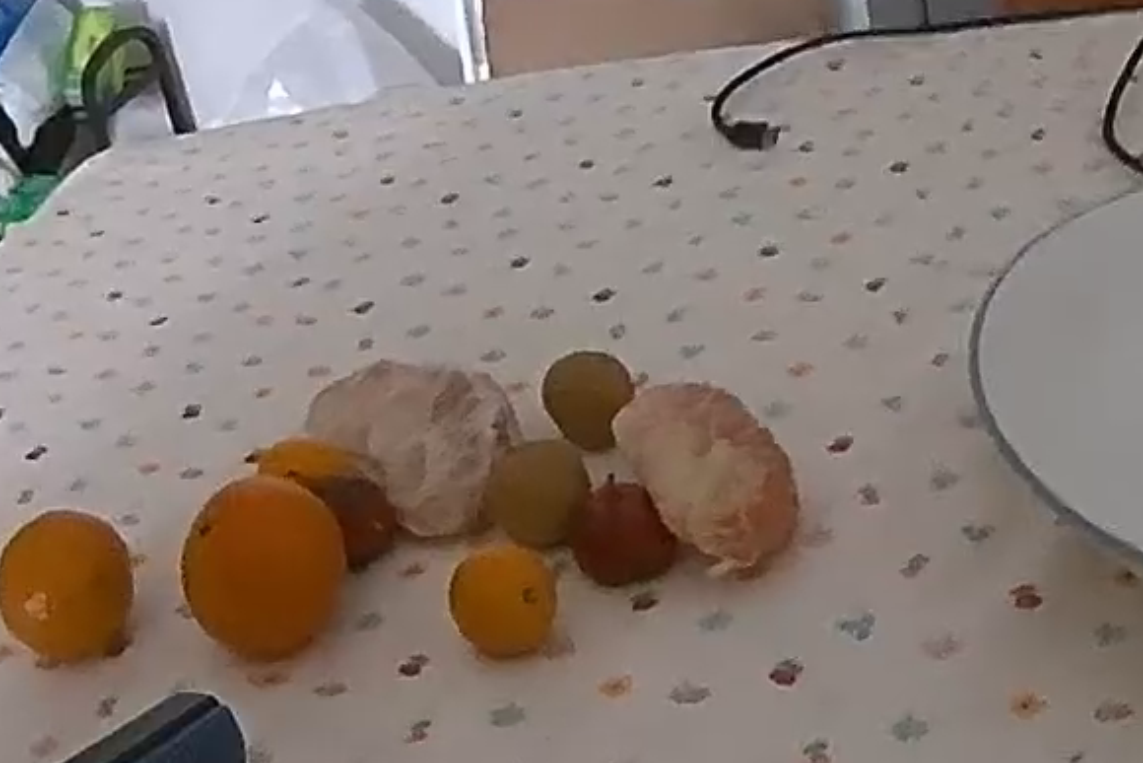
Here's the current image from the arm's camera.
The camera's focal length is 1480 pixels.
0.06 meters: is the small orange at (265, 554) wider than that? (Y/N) N
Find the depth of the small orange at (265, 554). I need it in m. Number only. 0.335
